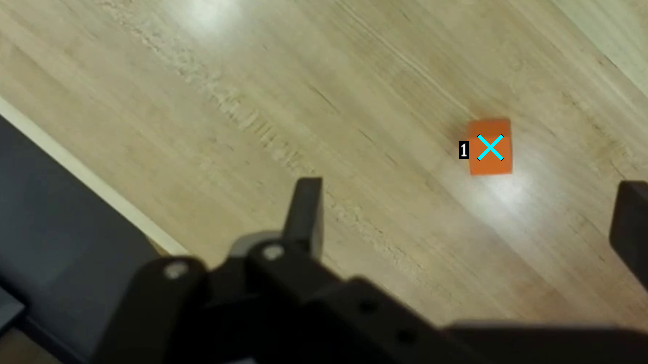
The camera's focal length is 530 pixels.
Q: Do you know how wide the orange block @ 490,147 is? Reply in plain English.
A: 2.8 cm or so.
